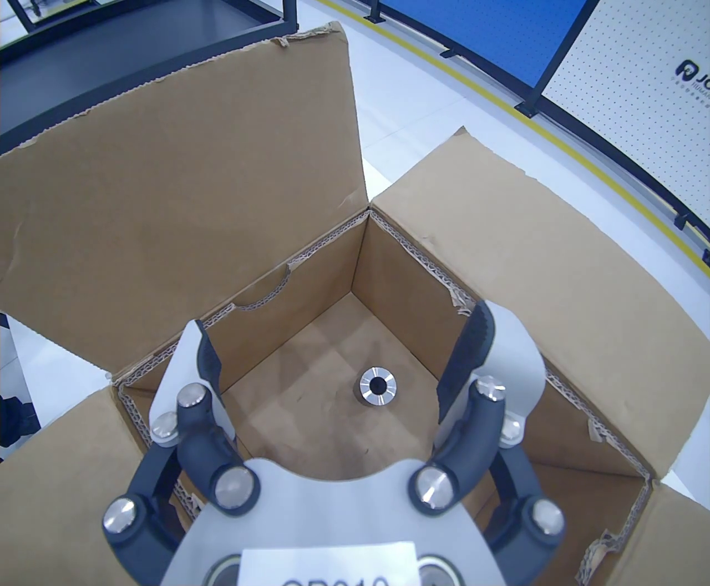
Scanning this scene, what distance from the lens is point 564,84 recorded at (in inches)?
59.89

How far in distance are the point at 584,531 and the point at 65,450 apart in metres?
0.347

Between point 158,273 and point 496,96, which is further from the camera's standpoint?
point 496,96

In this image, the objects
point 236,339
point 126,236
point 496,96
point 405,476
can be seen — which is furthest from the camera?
point 496,96

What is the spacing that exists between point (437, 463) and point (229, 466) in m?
0.048

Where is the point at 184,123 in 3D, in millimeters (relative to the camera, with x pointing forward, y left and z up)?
(123, 76, 81)

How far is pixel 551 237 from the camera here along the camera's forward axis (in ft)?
0.714

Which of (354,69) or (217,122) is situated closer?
(217,122)

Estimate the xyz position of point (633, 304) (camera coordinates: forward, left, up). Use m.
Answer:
(0.199, -0.232, -0.008)

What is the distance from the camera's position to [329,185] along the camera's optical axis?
19.7 cm

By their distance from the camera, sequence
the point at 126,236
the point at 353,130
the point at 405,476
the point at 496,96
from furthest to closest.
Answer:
the point at 496,96
the point at 353,130
the point at 126,236
the point at 405,476

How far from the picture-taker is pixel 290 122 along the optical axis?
0.504ft

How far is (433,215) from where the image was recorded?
22.7cm

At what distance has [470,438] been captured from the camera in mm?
67

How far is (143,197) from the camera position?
127 mm

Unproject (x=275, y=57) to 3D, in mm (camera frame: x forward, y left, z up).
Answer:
(134, 36, 124)

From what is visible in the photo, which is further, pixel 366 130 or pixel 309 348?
pixel 366 130

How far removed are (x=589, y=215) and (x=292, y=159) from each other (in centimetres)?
190.8

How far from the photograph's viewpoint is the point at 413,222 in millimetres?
224

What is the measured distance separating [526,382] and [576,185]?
2.056m

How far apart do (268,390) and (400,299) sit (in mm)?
182

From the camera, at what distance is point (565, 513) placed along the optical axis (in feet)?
0.658

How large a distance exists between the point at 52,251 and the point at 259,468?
0.449 feet
